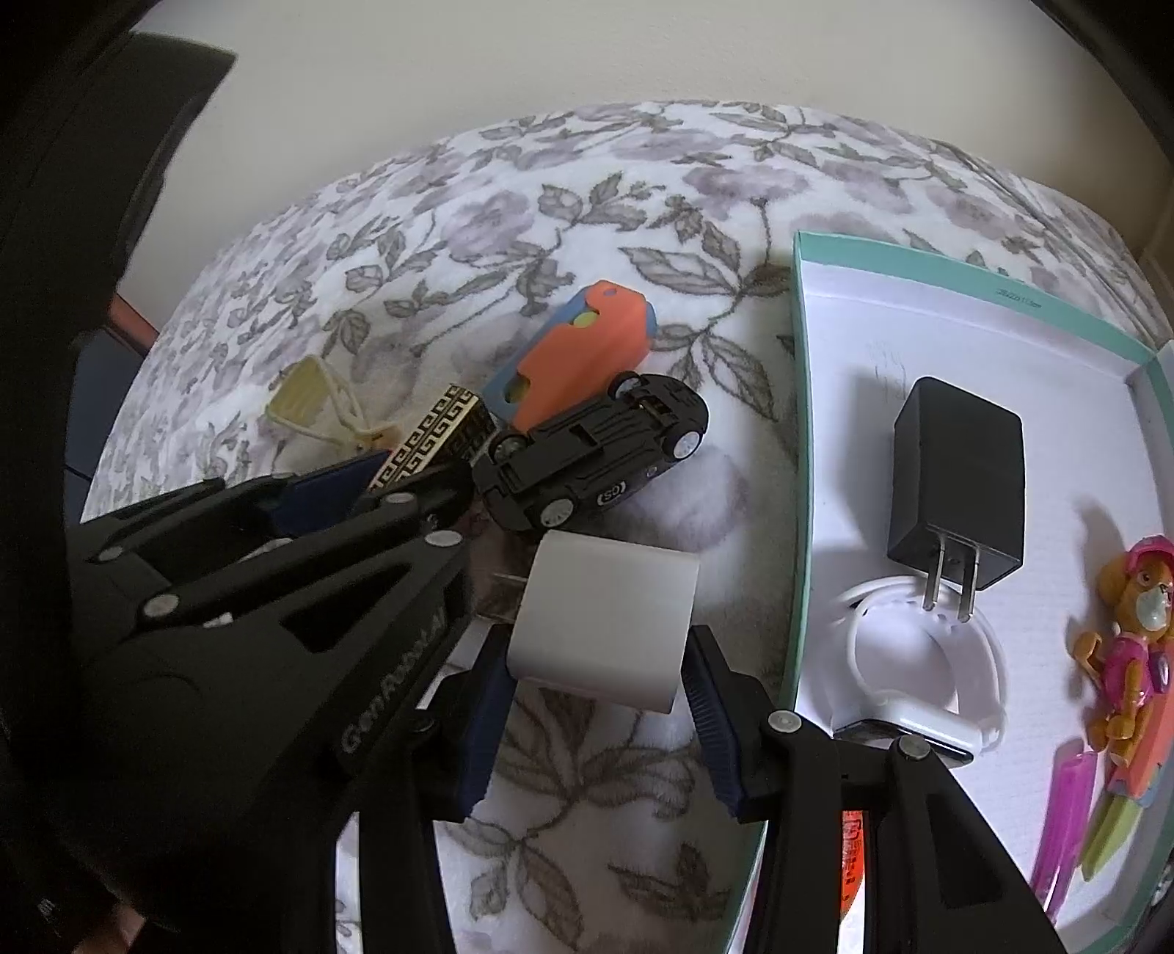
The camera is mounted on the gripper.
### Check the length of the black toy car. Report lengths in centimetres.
7

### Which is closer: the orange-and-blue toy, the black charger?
black charger

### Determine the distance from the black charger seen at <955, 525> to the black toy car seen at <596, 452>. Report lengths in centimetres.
10

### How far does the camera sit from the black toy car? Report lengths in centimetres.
13

